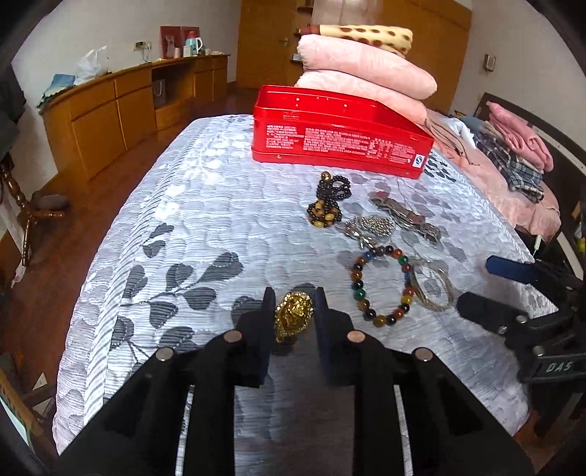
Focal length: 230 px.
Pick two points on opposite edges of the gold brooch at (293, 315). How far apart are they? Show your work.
True size ≈ 2.5 cm
Edge pixels: (293, 291), (293, 337)
Size in pixels = 337 − 291 = 46 px
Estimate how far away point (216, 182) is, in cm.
22.5
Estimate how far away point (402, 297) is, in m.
0.148
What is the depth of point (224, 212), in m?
0.191
